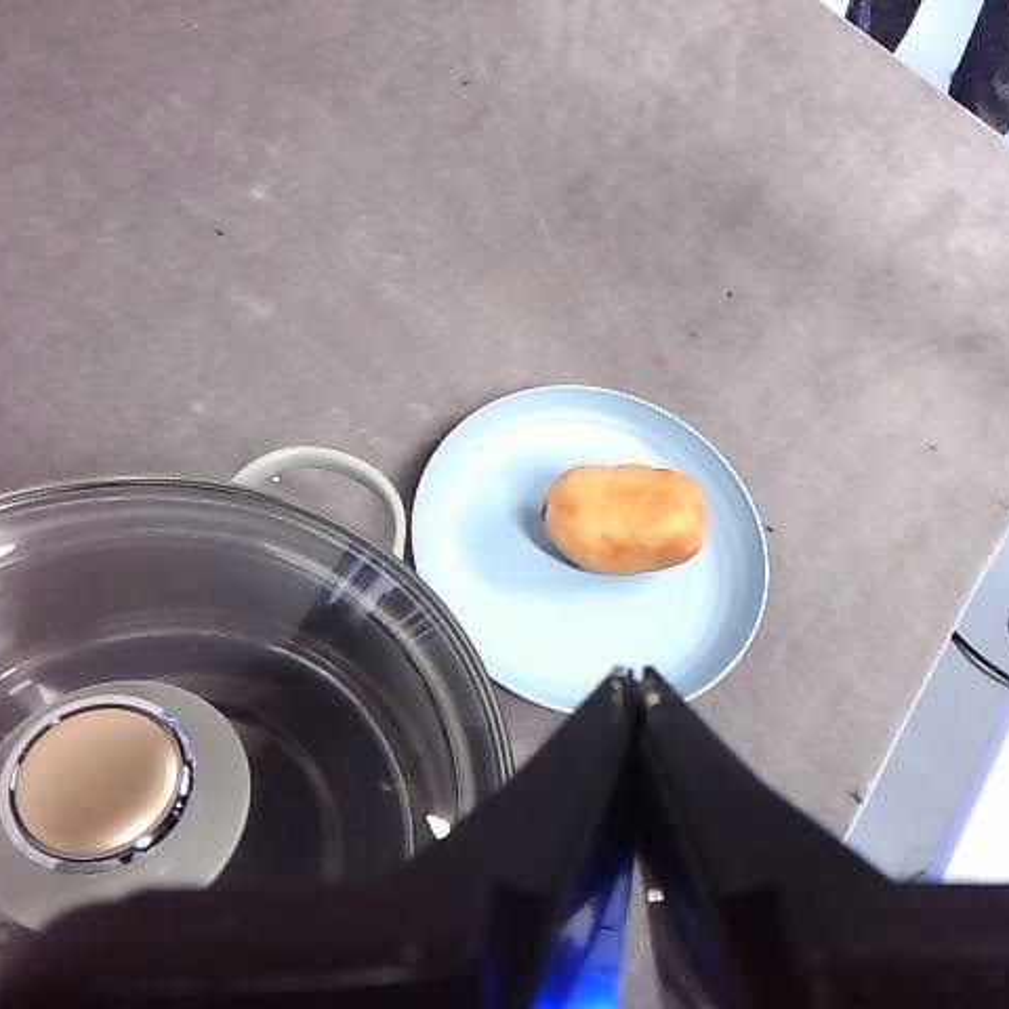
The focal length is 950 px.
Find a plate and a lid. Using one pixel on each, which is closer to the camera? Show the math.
Plate: pixel (516, 610), depth ~ 51.3 cm
Lid: pixel (179, 696), depth ~ 28.6 cm
Depths: 28.6 < 51.3
Closer to the camera: lid
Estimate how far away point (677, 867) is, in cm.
9.0
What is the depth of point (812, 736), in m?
0.530
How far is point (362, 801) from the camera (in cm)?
37.7
